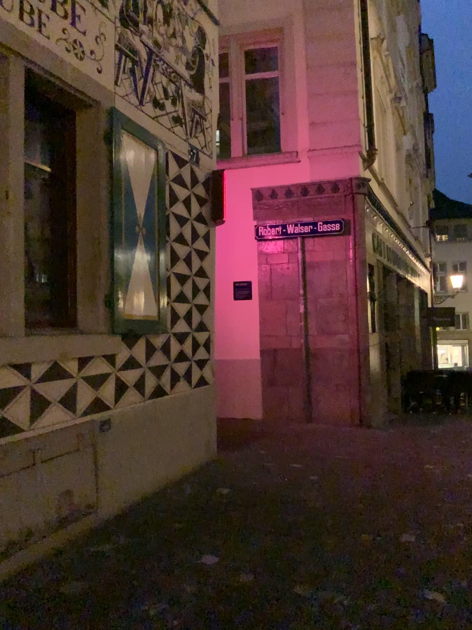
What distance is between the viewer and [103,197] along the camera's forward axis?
3.67 metres

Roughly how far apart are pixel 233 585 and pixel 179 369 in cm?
223

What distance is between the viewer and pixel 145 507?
148 inches

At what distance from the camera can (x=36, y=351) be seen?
9.82 feet

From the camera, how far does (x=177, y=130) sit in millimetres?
4629

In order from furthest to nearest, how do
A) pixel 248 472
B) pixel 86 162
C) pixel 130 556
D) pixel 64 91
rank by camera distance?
pixel 248 472, pixel 86 162, pixel 64 91, pixel 130 556

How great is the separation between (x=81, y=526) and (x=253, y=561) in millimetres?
1141

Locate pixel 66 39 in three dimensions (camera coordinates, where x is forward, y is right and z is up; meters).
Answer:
(3.32, -1.08, 1.71)

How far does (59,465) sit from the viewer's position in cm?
318

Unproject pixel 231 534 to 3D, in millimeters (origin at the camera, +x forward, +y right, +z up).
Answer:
(3273, -24, -1417)

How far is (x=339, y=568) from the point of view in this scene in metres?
2.82

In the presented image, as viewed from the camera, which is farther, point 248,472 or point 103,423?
point 248,472

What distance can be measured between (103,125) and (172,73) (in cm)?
127

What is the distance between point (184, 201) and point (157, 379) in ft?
5.27

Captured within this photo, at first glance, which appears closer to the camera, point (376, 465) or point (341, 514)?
point (341, 514)

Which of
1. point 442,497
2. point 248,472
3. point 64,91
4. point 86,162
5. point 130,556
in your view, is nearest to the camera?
point 130,556

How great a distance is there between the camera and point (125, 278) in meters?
3.83

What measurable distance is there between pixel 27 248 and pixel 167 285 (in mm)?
1479

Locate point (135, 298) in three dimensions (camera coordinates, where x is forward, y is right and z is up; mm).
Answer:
(3910, -749, 78)

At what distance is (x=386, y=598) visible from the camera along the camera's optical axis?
8.32 ft

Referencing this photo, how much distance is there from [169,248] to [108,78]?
138 centimetres

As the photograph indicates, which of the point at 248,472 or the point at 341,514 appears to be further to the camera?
the point at 248,472

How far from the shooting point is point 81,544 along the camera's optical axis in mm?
3123
